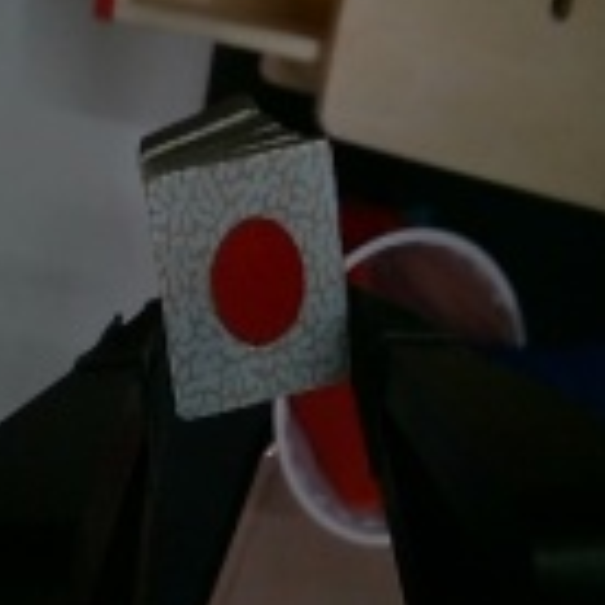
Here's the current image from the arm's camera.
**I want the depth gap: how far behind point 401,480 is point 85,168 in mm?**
212

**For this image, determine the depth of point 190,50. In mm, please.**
326

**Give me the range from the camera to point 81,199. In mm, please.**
335

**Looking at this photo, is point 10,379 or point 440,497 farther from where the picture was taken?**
point 10,379

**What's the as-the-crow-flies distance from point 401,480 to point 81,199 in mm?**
258

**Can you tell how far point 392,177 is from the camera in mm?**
362

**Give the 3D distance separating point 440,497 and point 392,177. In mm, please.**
272

